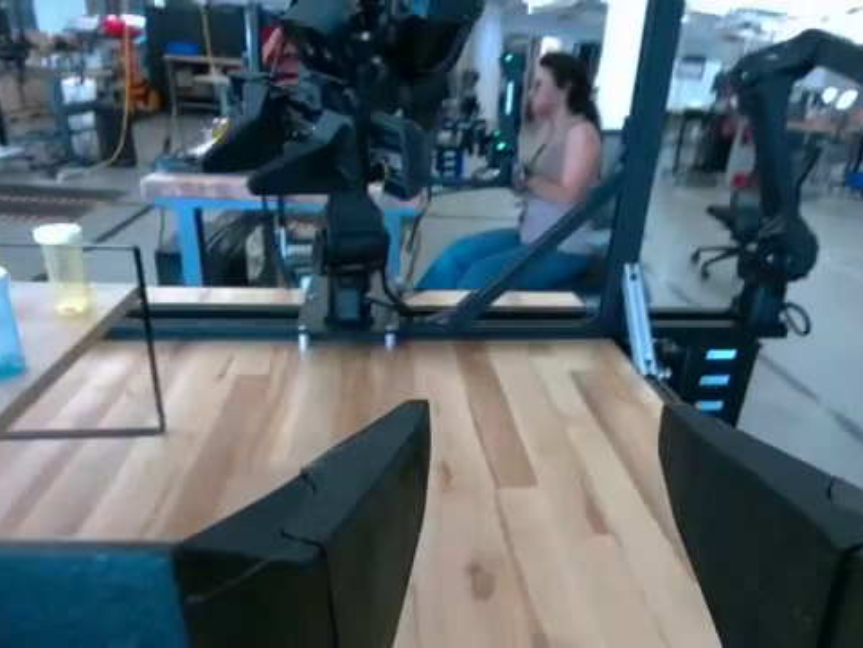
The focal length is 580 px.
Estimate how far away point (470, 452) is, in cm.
55.1
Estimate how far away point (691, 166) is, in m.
4.53
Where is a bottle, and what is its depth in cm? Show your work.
Location: (58, 236)
Edge pixels: (56, 223), (68, 314)
Size in the image = √((68 − 56)² + (314 − 223)²) = 92 px
Real size ≈ 6.5 cm
Distance = focal length × real size ÷ size in the image = 580 × 6.5 ÷ 92 = 41.0 cm
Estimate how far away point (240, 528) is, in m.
0.06
